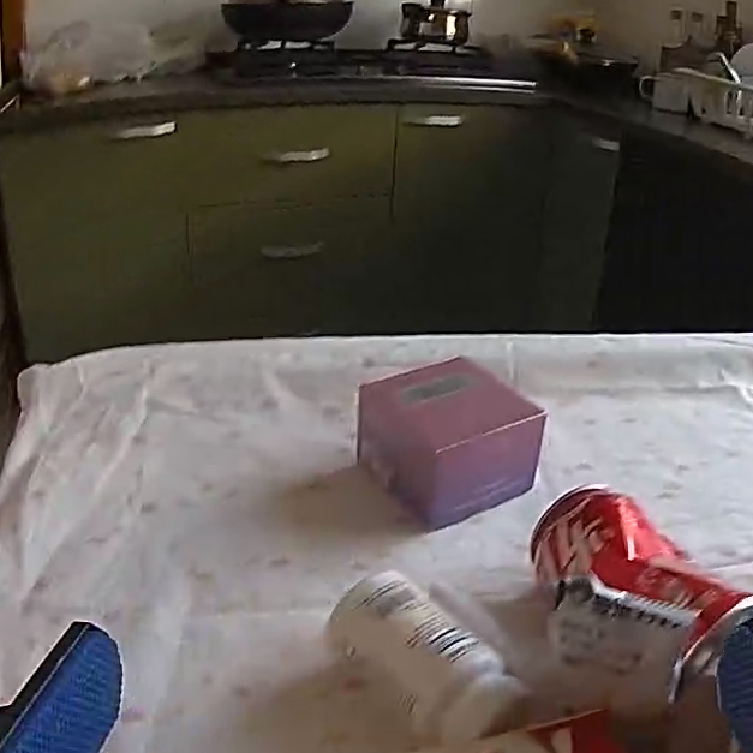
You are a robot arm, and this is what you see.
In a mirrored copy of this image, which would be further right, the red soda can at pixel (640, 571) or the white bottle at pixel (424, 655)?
the white bottle
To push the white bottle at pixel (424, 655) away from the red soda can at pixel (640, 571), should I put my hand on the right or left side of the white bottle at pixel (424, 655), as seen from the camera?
right
